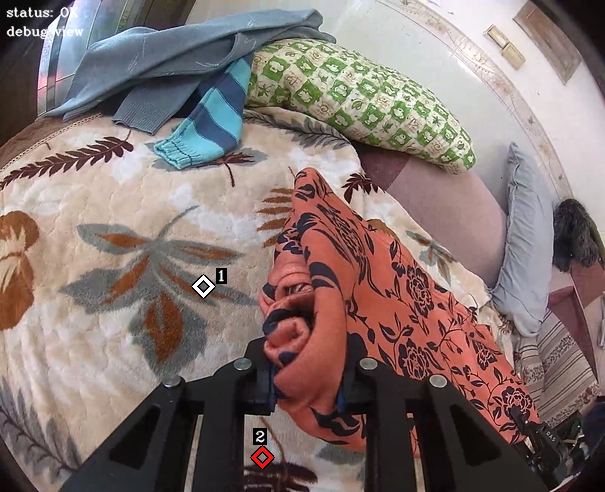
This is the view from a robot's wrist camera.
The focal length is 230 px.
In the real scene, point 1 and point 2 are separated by 141 millimeters, point to point.
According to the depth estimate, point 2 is 118 millimeters from the camera.
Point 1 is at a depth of 175 millimeters.
